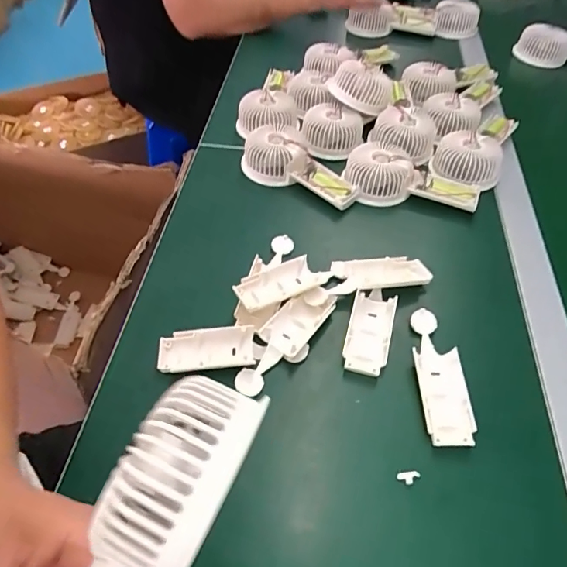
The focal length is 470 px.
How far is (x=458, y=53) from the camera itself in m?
0.842

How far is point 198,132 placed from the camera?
1147 mm

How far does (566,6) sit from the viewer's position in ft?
3.213

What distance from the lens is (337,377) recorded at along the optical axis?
43.7cm

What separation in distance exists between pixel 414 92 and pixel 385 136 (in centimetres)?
13.2

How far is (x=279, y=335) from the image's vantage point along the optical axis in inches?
17.61

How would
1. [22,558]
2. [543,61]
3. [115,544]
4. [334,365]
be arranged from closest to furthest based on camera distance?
[115,544] → [22,558] → [334,365] → [543,61]

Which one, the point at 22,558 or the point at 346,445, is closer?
the point at 22,558

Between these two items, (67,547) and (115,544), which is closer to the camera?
(115,544)

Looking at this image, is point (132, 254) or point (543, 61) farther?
point (543, 61)

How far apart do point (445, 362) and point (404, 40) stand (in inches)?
24.59

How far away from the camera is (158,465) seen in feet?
0.619

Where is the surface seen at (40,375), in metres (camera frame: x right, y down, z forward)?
(-0.291, 0.110, 0.568)

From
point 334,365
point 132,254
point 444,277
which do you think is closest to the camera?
point 334,365

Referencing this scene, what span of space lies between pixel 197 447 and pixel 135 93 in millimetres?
1171

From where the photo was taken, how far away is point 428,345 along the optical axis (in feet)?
1.471

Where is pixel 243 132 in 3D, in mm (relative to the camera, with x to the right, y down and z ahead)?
(-56, -212, 669)

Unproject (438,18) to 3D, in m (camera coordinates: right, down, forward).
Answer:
(0.268, -0.457, 0.820)

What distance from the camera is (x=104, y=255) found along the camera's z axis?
1.119m

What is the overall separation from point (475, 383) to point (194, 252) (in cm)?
36.5

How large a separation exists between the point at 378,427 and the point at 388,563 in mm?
102

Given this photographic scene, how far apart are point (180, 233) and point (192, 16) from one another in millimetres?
481

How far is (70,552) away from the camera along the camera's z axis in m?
0.218
